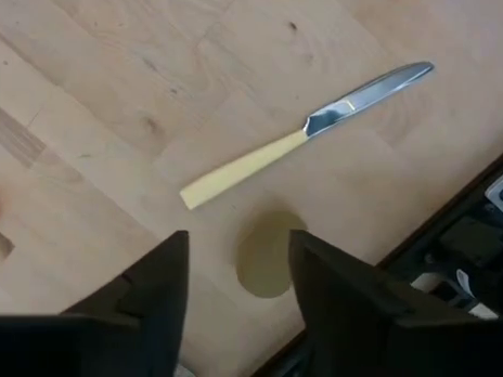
how far do my fingers have to go to hit the kiwi, each way
[A] 38 millimetres right / 87 millimetres up / 134 millimetres forward
[B] 38 millimetres right / 87 millimetres down / 134 millimetres forward
[C] 38 millimetres left / 87 millimetres up / 134 millimetres forward
[D] 38 millimetres left / 87 millimetres down / 134 millimetres forward
=> [B]
